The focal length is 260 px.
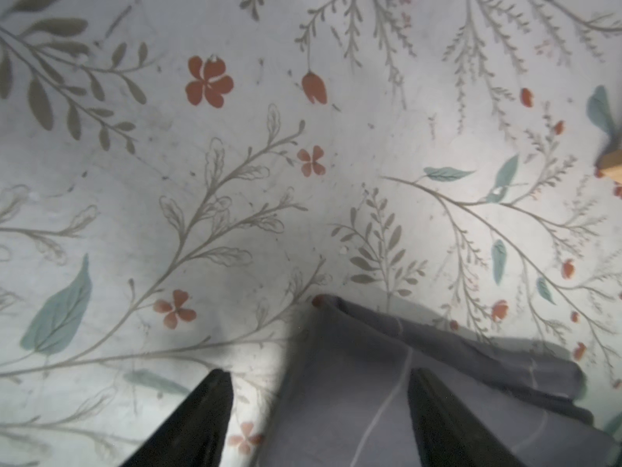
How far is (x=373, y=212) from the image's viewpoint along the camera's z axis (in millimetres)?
117

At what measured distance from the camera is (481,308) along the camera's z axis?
139 mm

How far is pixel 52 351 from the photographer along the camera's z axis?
94mm

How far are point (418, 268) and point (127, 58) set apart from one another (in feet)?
0.46

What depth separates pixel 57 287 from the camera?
92mm

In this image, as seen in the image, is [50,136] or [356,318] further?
[356,318]

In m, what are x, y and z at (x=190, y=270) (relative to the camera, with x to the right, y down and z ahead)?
(-0.046, 0.013, 0.101)

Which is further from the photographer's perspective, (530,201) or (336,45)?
(530,201)

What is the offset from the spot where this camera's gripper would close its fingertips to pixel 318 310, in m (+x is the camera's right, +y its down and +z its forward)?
(0.001, -0.018, 0.021)

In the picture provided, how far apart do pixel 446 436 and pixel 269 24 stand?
13.7cm

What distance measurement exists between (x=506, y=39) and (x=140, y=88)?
0.527 feet

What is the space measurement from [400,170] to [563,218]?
0.11 metres

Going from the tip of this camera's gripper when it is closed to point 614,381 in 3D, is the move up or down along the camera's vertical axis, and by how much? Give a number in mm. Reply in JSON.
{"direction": "down", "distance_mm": 46}

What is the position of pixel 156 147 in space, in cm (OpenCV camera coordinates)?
(-5.4, -2.8, 9.4)

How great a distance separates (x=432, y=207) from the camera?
124 millimetres

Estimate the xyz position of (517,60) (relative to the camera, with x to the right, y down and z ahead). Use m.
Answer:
(0.102, -0.080, 0.125)

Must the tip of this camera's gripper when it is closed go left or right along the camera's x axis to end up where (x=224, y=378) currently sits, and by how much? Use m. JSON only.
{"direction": "left", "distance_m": 0.032}

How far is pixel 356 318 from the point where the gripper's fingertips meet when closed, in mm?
32

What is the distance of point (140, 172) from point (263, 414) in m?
0.10

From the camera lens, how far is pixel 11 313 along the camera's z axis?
90 millimetres

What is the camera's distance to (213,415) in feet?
0.27

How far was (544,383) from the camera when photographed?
0.457 feet

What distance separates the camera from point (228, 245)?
0.340 feet

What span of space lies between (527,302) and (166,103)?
0.656 feet

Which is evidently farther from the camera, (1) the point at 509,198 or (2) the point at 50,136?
(1) the point at 509,198
